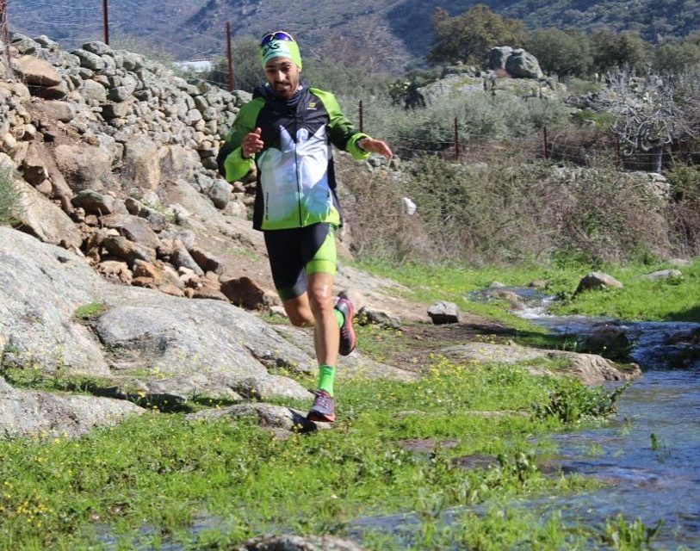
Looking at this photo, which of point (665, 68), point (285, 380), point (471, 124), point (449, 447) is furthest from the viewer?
point (665, 68)

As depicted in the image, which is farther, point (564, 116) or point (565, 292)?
point (564, 116)

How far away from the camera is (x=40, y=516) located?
485 cm

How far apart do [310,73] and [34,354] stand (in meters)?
40.9

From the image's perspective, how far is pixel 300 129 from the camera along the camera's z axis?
6656mm

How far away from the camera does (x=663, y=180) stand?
1112 inches

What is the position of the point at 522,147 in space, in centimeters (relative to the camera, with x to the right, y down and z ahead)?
(455, -337, 2967)

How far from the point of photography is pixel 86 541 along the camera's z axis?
451 centimetres

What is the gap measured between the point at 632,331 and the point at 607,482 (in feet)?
27.9

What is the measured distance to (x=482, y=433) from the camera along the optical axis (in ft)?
21.6

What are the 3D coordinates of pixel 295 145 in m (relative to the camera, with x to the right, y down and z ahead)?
(-0.32, -0.77, 6.62)

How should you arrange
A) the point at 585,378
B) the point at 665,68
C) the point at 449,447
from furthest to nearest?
the point at 665,68
the point at 585,378
the point at 449,447

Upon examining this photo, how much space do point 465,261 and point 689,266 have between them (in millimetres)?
5012

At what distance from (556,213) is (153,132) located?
1086cm

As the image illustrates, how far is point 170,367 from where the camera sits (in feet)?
26.7

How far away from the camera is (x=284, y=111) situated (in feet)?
22.0

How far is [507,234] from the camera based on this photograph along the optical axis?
25.0 meters

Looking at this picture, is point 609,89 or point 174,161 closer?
point 174,161

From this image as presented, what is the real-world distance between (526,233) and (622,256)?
2.40 meters

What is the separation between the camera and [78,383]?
7.16m

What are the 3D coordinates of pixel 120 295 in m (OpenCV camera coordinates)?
(-2.01, 0.18, 9.84)

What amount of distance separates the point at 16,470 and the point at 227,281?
773 centimetres

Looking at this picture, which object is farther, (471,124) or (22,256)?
(471,124)
